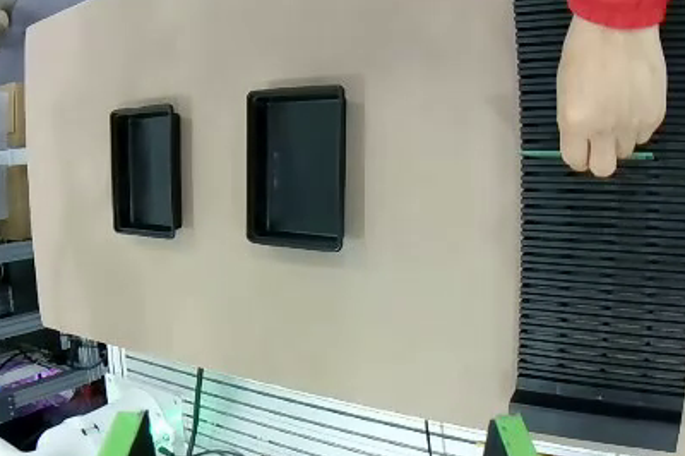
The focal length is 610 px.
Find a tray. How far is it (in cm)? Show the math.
Location: (297, 122)
Edges: (296, 88), (296, 247)
Apparent size = 247 - 88 = 159 px
Real size ~ 19.1 cm
Depth = focal length * real size / apparent size = 610 * 19.1 / 159 = 73.3 cm
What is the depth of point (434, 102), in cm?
63.6
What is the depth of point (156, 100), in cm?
87.4
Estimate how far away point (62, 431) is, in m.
1.048
